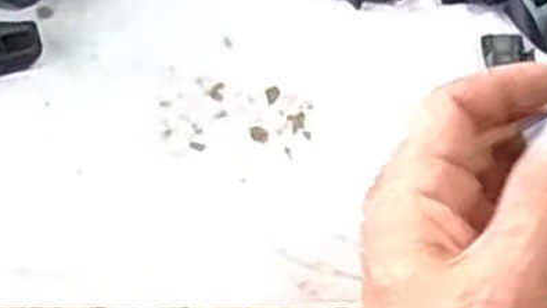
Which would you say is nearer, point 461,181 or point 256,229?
point 461,181

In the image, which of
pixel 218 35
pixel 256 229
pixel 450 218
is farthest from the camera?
pixel 218 35

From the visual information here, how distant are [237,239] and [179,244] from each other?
0.023m

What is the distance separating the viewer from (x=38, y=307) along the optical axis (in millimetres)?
375

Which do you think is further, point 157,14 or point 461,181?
point 157,14

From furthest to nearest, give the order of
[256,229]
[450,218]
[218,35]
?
[218,35] → [256,229] → [450,218]

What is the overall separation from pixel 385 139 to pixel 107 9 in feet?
0.451

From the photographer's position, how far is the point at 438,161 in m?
0.331

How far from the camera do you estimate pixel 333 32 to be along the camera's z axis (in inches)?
17.35

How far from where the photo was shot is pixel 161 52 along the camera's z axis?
1.425ft

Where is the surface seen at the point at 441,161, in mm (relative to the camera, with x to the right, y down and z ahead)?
(55, 2, 331)

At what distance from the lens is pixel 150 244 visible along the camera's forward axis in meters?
0.389

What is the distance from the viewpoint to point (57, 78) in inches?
16.69

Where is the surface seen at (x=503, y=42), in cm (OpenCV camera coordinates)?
(10.0, -4.8, 43.6)

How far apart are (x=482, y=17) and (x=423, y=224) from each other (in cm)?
15.6

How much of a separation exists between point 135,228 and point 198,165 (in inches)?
1.45

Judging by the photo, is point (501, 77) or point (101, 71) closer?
point (501, 77)

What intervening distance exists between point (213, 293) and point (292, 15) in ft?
0.436

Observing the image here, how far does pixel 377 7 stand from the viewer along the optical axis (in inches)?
17.67

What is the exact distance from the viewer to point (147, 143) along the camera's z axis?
1.348 ft

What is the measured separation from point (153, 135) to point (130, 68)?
0.114 feet

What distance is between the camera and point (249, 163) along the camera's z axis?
1.337 feet

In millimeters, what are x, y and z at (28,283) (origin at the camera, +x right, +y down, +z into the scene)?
(-93, 49, 380)
